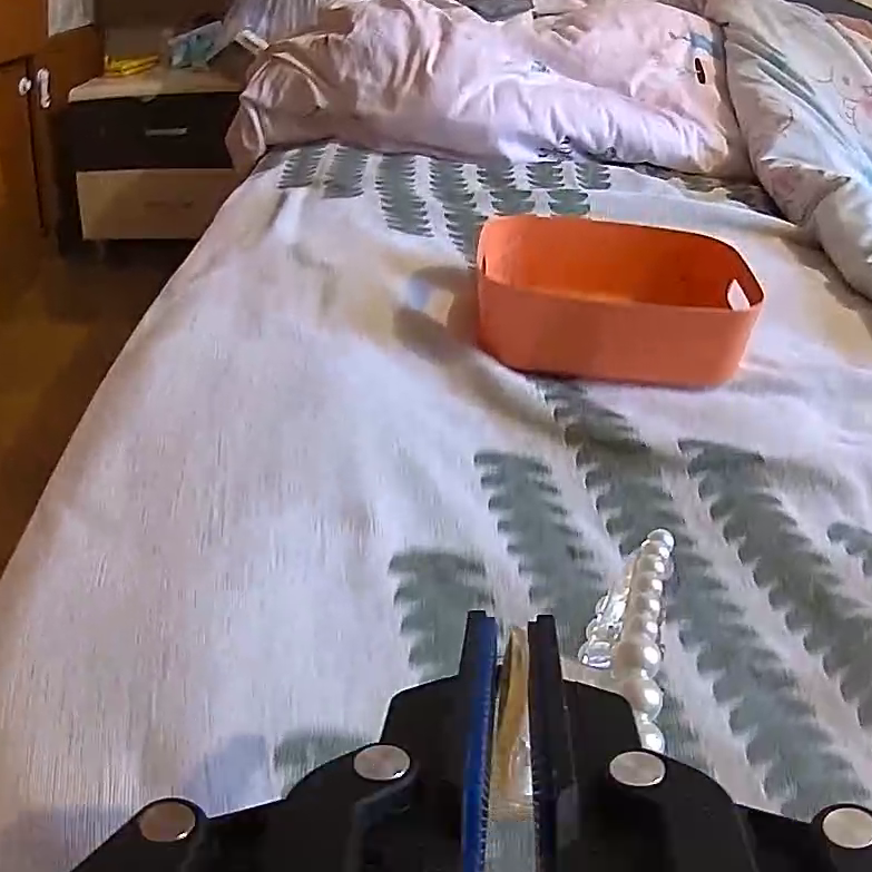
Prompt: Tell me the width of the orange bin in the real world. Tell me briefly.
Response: Approximately 7.3 inches.

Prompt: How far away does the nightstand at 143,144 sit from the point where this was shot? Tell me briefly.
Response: About 47.0 inches.

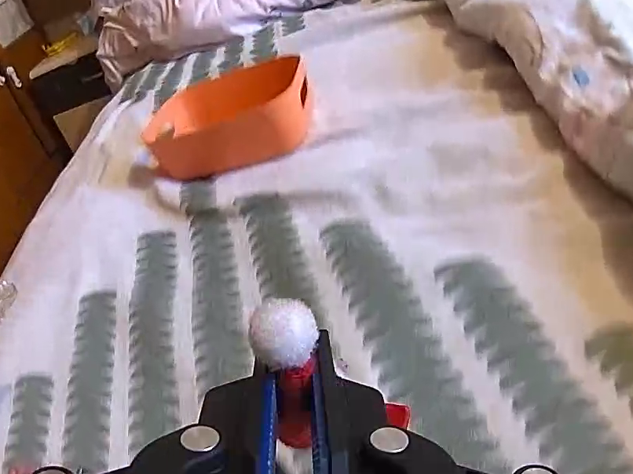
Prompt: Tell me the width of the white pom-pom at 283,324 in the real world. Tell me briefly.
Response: Approximately 0.6 inches.

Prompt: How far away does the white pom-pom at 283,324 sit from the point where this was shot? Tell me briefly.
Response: About 4.2 inches.

